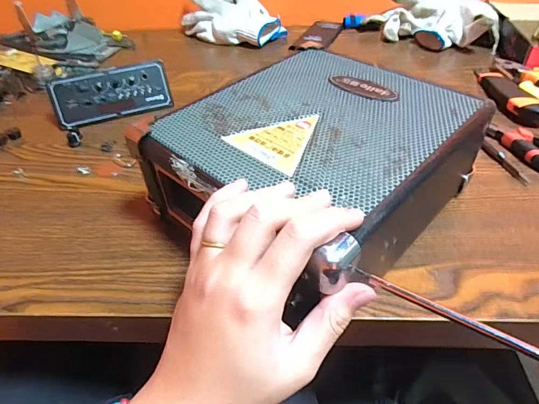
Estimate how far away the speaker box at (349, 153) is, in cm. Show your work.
Opposite edges: (157, 119), (456, 195)
Real size ≈ 27.3 cm
Size in pixels = √((456 - 157)² + (195 - 119)²) = 309 px
Focal length ≈ 380 px
Distance from the camera = focal length · real size / size in pixels = 380 · 27.3 / 309 = 33.6 cm
